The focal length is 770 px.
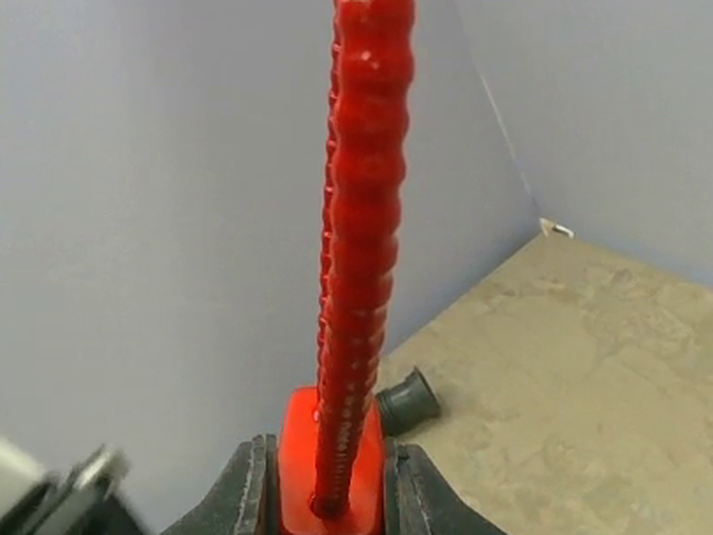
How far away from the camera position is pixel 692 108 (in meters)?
0.642

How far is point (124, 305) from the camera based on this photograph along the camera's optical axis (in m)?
0.786

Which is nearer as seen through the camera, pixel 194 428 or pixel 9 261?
pixel 9 261

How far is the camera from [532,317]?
84.3cm

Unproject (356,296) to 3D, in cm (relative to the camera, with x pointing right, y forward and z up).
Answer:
(0.0, 6.8, -0.3)

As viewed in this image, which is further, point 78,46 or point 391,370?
point 391,370

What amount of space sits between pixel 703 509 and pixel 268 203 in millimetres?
504

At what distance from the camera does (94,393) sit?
0.799 meters

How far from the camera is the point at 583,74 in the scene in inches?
28.99

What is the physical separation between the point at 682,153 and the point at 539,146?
0.217 m

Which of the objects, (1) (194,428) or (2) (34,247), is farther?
(1) (194,428)

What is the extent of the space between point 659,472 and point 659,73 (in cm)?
33.2

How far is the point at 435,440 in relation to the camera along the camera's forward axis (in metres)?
0.763

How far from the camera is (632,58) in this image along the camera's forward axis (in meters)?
0.667

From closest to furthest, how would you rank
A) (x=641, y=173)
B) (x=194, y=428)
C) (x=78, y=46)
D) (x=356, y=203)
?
1. (x=356, y=203)
2. (x=78, y=46)
3. (x=641, y=173)
4. (x=194, y=428)

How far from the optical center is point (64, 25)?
68.9cm

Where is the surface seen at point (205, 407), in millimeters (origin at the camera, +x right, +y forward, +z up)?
(-172, 861, -159)

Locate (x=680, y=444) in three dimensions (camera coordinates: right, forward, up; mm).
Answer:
(269, 632, -147)

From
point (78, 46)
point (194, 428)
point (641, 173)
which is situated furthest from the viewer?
point (194, 428)

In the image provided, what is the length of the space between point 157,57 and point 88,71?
6.5 cm

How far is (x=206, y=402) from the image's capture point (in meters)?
0.860

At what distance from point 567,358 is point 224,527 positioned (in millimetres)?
717

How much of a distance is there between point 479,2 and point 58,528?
72.1cm
